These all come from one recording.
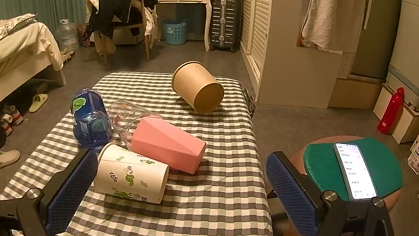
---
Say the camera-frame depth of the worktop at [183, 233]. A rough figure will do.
20 centimetres.

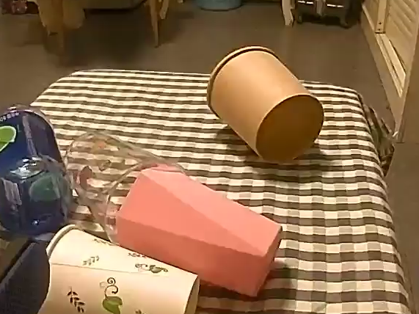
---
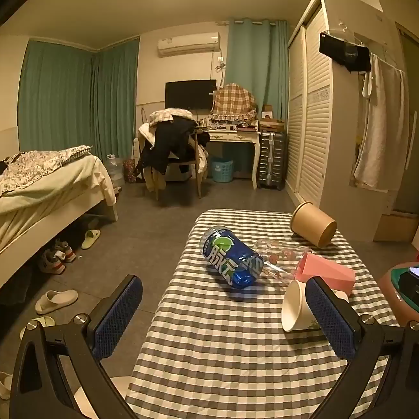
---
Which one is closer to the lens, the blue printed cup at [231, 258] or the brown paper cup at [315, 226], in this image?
The blue printed cup.

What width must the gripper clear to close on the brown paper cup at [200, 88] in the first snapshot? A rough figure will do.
8 centimetres.

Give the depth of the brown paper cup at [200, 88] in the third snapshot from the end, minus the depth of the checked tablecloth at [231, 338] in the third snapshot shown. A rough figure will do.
15 centimetres.

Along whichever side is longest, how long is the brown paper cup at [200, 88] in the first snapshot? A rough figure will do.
12 centimetres.

